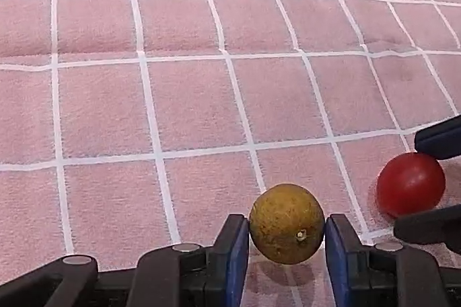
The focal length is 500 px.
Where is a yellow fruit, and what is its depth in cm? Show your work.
Location: (288, 215)
Endpoints: (287, 184), (287, 265)
Span in pixels = 265 − 184 = 81 px
Physical span ≈ 2.6 cm
Distance = focal length × physical span ÷ span in pixels = 500 × 2.6 ÷ 81 = 16.0 cm
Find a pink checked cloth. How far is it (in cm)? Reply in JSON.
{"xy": [48, 21], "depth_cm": 21.3}
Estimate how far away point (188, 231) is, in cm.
18.2
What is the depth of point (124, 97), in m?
0.205
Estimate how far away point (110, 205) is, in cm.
17.7
